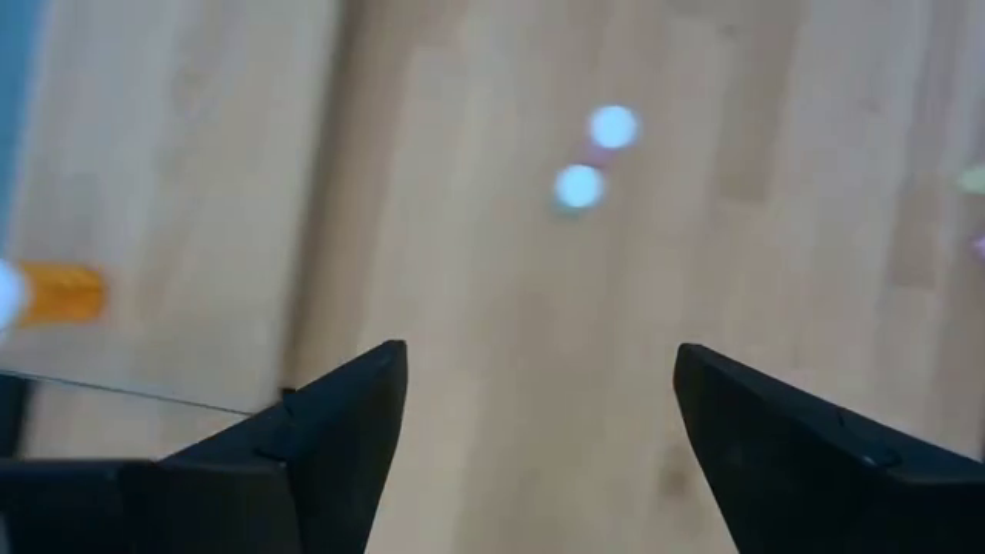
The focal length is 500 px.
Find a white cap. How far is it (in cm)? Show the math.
Location: (16, 293)
Edge pixels: (14, 265), (14, 323)
Size in the image = 323 − 265 = 58 px
Real size ≈ 3.2 cm
Depth = focal length × real size / size in the image = 500 × 3.2 / 58 = 27.6 cm
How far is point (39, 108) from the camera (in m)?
0.335
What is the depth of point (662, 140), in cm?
37.1
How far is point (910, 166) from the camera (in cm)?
36.7
